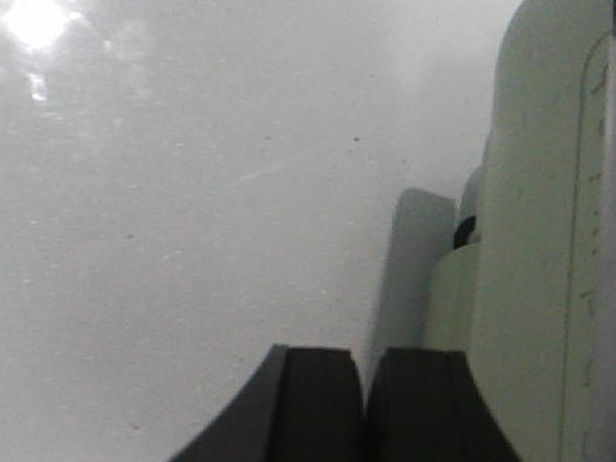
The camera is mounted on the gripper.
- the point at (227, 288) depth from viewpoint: 0.317 meters
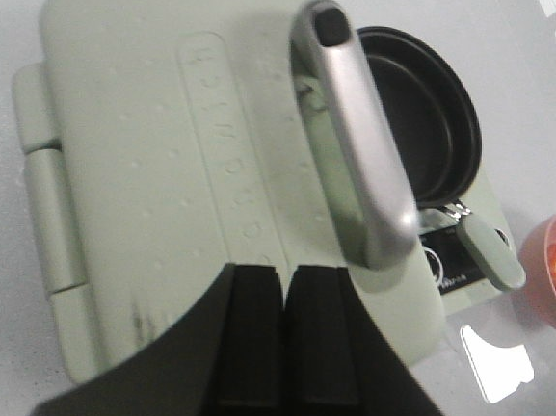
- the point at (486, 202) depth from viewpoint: 0.431 meters
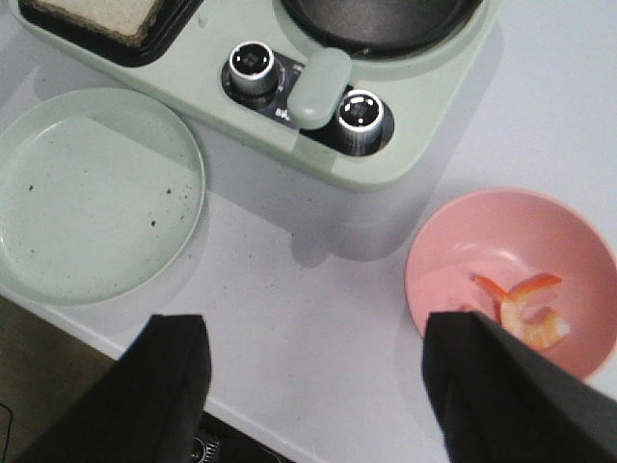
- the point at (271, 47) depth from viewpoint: 0.357 meters
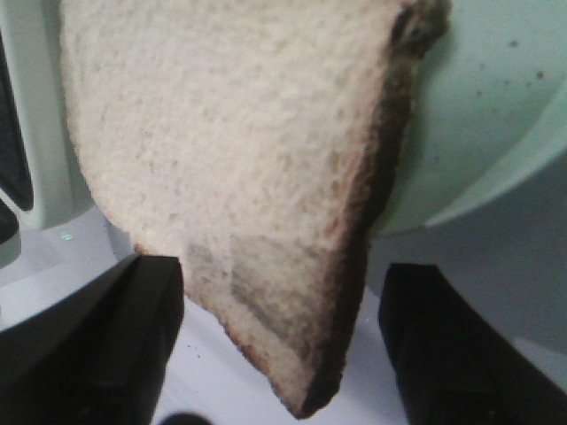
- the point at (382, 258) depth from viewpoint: 0.145 meters
